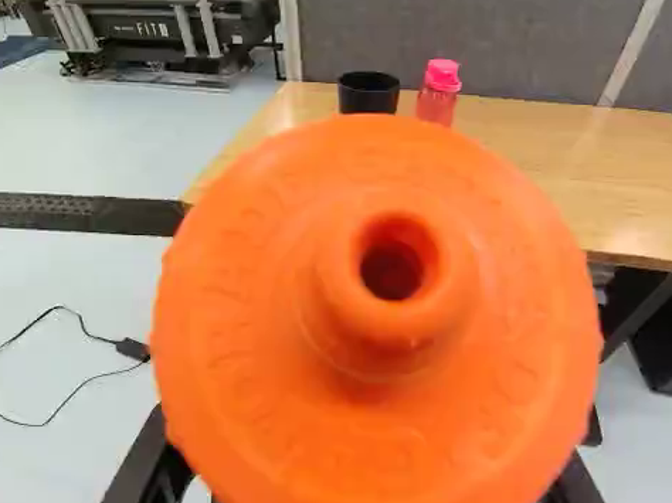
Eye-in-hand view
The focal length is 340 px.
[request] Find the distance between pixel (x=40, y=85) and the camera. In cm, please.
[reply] 309.3 cm
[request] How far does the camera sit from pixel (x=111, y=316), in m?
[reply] 1.279 m
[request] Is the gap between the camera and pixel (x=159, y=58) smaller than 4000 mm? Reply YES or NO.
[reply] YES
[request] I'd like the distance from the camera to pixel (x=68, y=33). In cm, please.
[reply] 278.6 cm
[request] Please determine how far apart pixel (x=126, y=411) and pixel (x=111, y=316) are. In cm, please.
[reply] 40.2 cm
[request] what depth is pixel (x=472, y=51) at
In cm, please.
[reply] 87.2 cm
